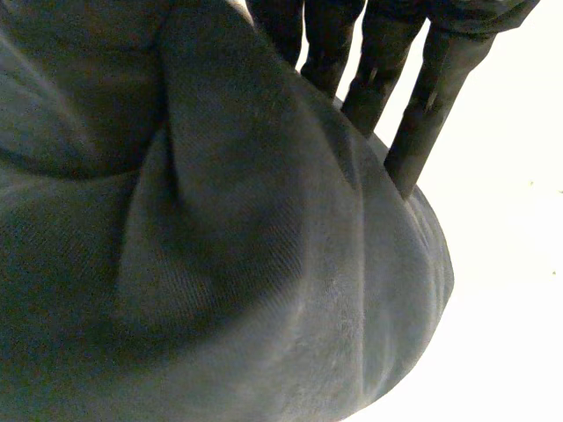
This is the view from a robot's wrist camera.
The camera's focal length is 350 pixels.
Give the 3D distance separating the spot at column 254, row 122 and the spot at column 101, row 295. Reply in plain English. The direct distance between the spot at column 254, row 122 and the spot at column 101, row 295 works out to 4 cm.
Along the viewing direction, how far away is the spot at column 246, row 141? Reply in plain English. The range from the camera to the spot at column 246, row 141 is 7 cm.
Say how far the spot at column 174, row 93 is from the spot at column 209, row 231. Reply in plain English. Measured point to point, the spot at column 174, row 93 and the spot at column 209, row 231 are 3 cm apart.
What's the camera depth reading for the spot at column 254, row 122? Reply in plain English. From the viewpoint of this photo, the spot at column 254, row 122 is 7 cm away.
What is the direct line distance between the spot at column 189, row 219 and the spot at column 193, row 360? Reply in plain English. The 3D distance between the spot at column 189, row 219 and the spot at column 193, row 360 comes to 3 cm.
